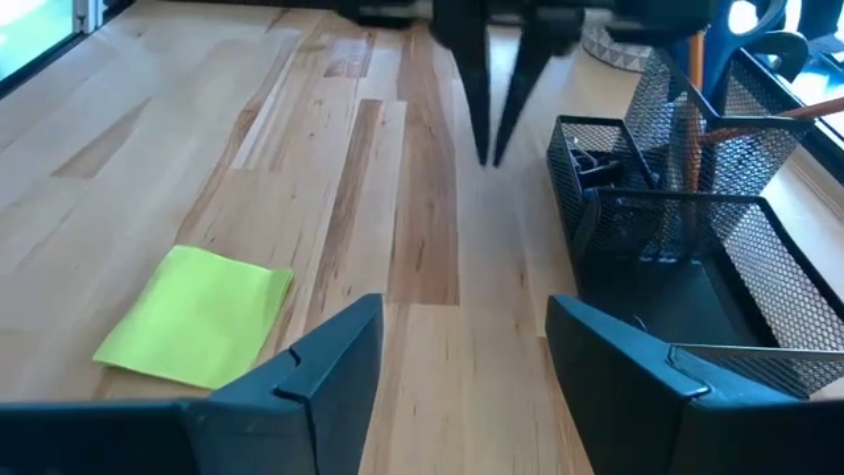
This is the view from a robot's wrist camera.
Prompt: How far forward of the tool tip is the orange pencil at (x=694, y=79), along the tool axis? Answer in cm. Just the number.
Response: 17.4

Prompt: Give me the in-plane correction for aiming the gripper at the orange pencil at (x=694, y=79). Answer in cm.
Response: right by 14.6, up by 5.5

